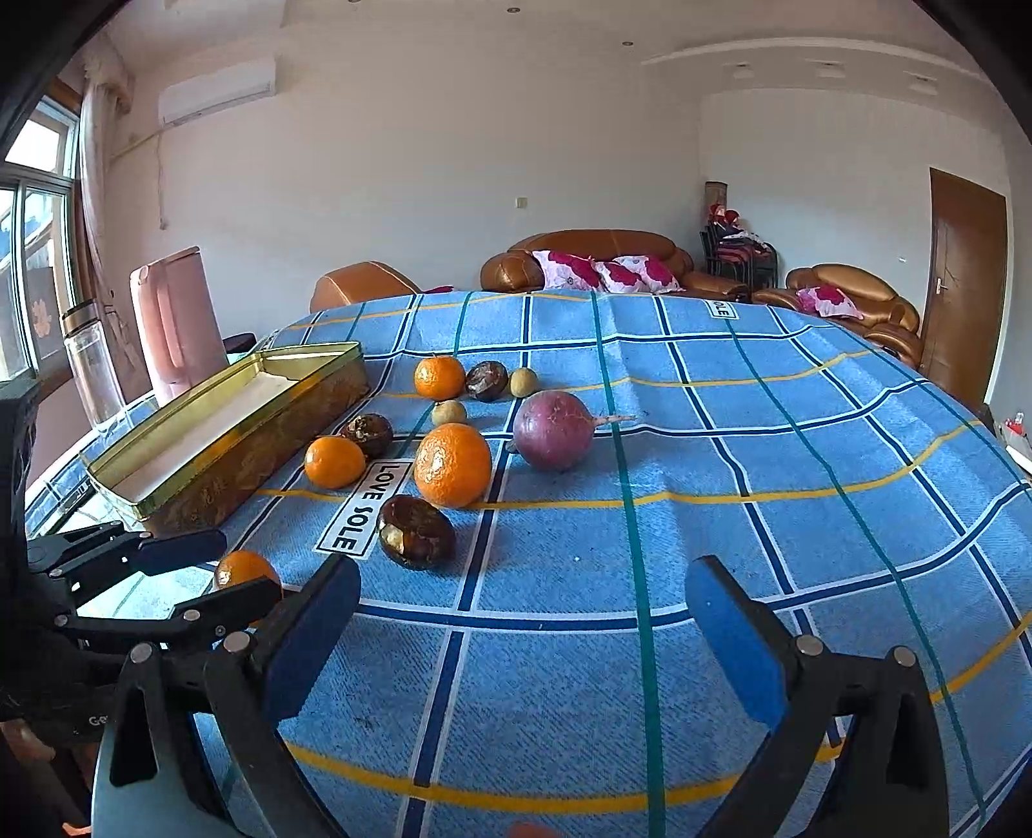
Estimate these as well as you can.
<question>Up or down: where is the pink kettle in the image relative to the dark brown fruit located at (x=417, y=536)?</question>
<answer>up</answer>
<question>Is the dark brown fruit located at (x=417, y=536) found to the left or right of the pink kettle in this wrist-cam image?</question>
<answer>right</answer>
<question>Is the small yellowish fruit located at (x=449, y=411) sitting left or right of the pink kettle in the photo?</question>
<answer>right</answer>
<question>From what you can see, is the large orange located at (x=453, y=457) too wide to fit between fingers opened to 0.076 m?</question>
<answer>no</answer>
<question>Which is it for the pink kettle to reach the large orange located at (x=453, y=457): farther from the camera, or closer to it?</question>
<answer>closer</answer>
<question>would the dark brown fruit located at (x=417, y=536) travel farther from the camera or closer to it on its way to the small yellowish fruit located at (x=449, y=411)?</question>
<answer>farther</answer>
